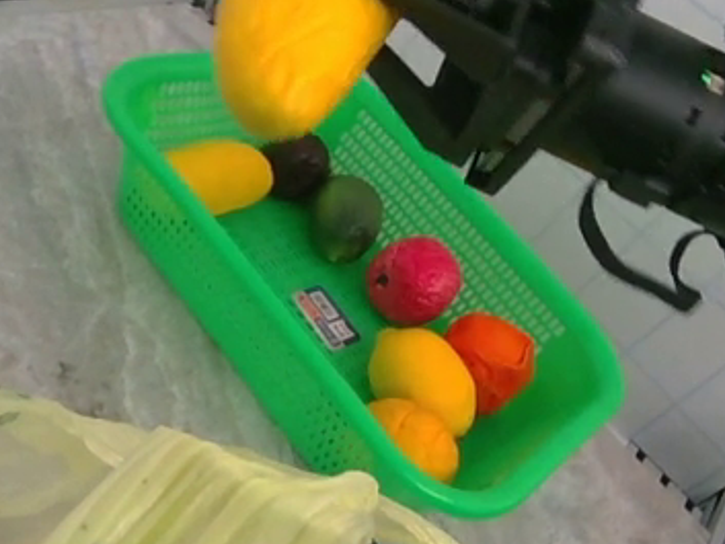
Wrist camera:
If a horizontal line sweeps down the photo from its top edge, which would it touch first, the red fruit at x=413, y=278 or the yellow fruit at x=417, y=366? the red fruit
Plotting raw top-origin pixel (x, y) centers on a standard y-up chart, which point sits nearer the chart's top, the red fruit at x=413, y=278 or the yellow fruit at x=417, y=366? the yellow fruit
